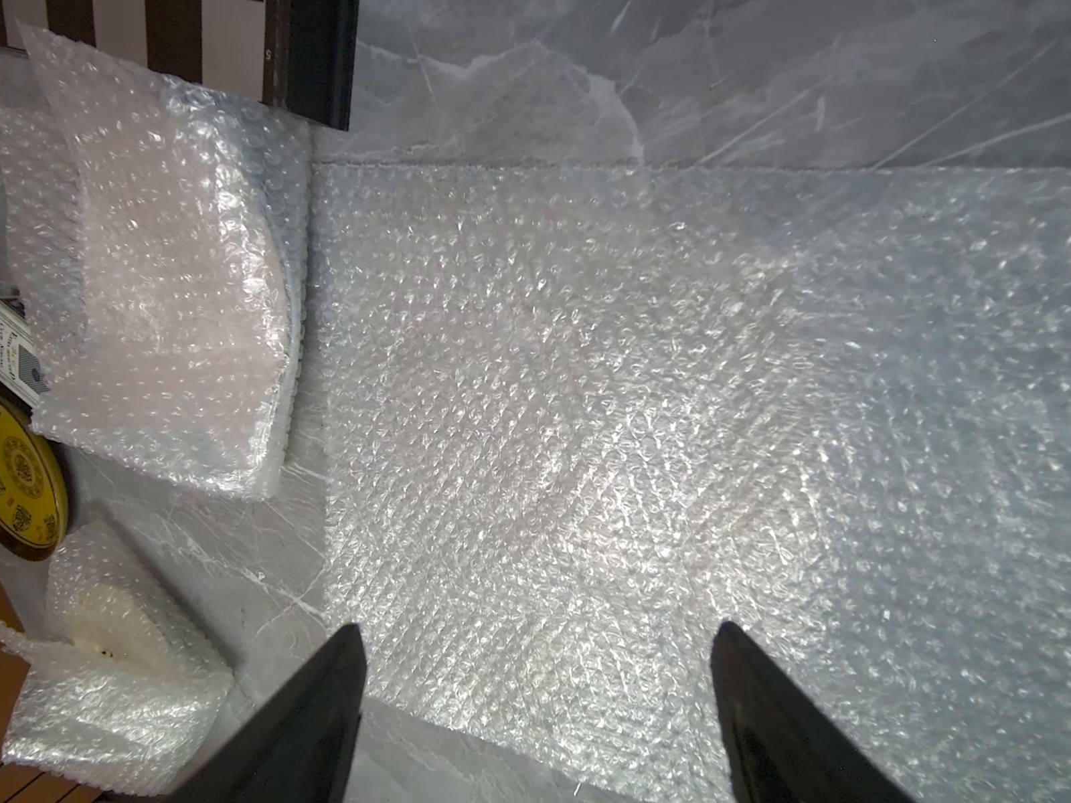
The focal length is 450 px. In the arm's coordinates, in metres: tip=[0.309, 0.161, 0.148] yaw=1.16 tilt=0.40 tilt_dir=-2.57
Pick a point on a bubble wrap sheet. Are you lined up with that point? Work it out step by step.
Bubble wrap sheet: pixel (808, 405)
Spot straight below the gripper: (636, 436)
Gap right in the picture: about 0.073 m
Gap up in the picture: about 0.021 m
Picture right, in the arm's axes = (cos(yaw), sin(yaw)) = (cos(1.16), sin(1.16)) = (0.399, 0.917)
Picture up, in the arm's axes = (-sin(yaw), cos(yaw)) = (-0.917, 0.399)
Move = gap right * picture right + gap up * picture up = 0.073 * (0.399, 0.917) + 0.021 * (-0.917, 0.399) = (0.010, 0.075) m
New position = tip + move = (0.309, 0.161) + (0.010, 0.075) = (0.319, 0.236) m
Distance to move = sqrt(0.010^2 + 0.075^2) = 0.076 m
Lined up (within 0.02 m)? 0.076 >= 0.02, so no
